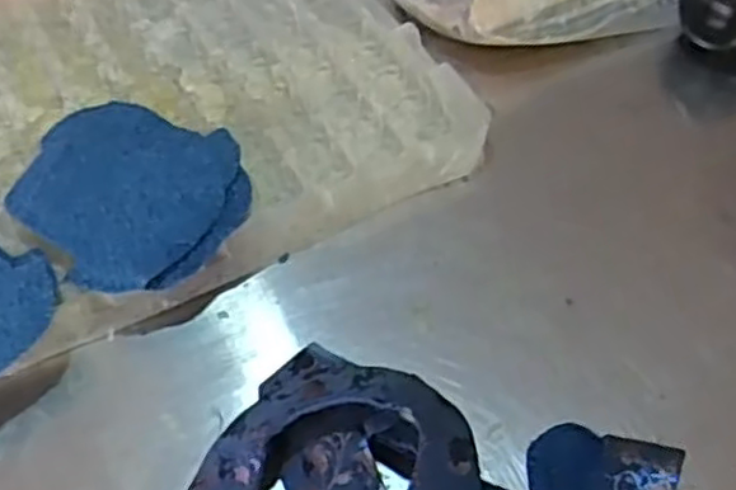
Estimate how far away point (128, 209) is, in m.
0.576
